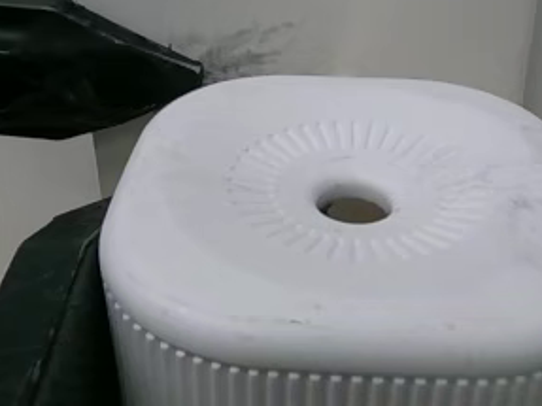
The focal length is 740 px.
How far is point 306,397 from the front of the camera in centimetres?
6.7

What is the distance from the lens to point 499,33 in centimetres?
12.2

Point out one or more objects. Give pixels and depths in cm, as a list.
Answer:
- white mosquito repellent heater (357, 250): 7.4 cm

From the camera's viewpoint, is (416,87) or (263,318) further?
(416,87)

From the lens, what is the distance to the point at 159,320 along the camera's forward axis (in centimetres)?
6.7

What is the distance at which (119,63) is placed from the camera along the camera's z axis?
0.12 meters

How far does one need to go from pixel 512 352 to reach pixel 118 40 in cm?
8.3

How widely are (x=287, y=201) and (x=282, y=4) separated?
5.4cm

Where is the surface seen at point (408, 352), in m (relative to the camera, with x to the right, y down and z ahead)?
(0.012, 0.013, 0.064)

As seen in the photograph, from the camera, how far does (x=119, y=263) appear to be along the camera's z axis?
0.236ft

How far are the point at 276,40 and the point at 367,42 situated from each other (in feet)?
0.05

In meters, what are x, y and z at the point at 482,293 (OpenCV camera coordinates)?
(0.019, 0.008, 0.068)

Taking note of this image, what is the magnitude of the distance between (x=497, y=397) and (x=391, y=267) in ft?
0.05

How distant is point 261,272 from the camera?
7.0 cm

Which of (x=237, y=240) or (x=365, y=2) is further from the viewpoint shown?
(x=365, y=2)

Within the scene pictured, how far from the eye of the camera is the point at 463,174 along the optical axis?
8.6 cm

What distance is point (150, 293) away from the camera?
0.224ft
